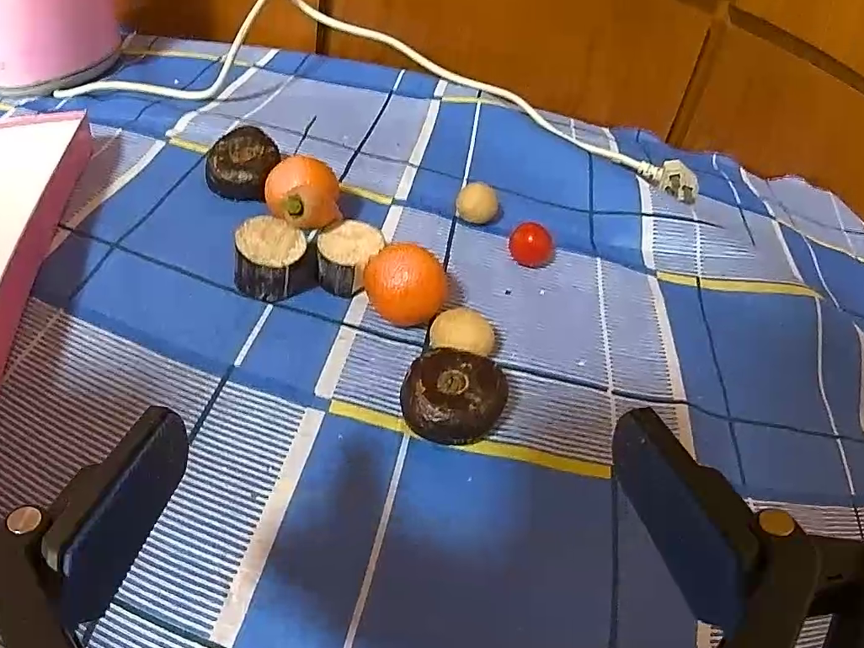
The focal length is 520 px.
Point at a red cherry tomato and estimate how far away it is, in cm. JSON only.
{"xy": [530, 245], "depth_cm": 28.3}
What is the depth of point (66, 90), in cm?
37.5
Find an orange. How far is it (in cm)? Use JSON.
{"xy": [303, 191], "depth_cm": 24.5}
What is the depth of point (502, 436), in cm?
20.1
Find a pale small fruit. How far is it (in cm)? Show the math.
Position in the image: (463, 330)
Edge pixels: (431, 324), (496, 335)
Apparent size = √((496 - 431)² + (335 - 324)²) = 66 px
Real size ≈ 2.9 cm
Distance from the camera = focal length · real size / apparent size = 520 · 2.9 / 66 = 22.8 cm
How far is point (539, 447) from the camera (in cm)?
19.9
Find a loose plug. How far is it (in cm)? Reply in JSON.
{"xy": [676, 181], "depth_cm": 37.4}
